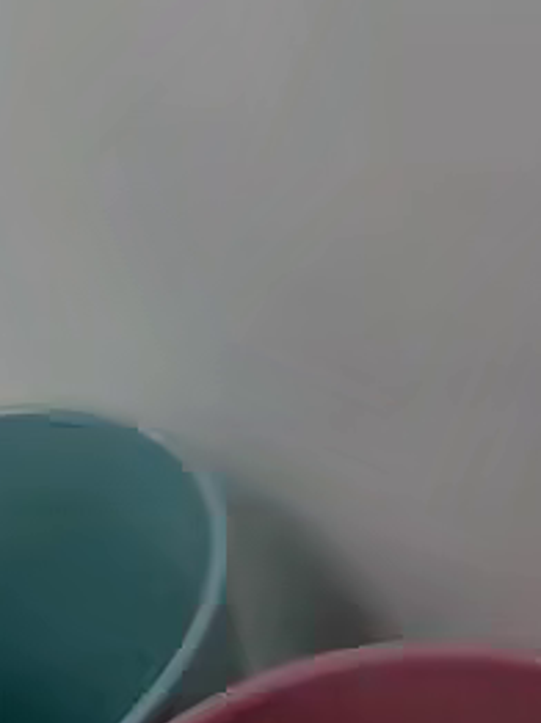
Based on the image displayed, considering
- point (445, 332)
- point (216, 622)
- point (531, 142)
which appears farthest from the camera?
point (216, 622)

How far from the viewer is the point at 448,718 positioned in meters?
0.255

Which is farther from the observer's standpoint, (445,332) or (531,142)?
(445,332)

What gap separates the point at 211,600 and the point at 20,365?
195mm

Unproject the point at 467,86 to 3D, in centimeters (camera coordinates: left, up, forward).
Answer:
(-3.8, 5.3, 20.5)

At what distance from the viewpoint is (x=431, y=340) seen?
248 millimetres

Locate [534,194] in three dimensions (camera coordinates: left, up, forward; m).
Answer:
(-0.051, 0.032, 0.206)

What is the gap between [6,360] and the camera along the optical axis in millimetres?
458

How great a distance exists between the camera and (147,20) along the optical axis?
27.4 centimetres

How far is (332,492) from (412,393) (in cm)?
5.7

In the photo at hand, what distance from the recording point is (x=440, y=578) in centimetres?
29.0

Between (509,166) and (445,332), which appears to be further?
(445,332)

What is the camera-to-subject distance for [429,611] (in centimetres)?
30.1

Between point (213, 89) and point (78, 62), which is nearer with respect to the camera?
point (213, 89)

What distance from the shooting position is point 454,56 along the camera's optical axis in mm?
204

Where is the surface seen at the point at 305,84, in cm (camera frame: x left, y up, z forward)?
(-0.8, 6.3, 24.0)

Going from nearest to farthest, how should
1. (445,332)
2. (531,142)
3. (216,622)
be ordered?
(531,142) → (445,332) → (216,622)

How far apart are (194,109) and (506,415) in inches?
4.36

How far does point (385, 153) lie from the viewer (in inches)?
9.11

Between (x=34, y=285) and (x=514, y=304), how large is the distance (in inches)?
8.81

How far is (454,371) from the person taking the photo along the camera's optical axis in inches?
9.76

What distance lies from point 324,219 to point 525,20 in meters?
0.082

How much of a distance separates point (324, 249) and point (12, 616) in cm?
18.6
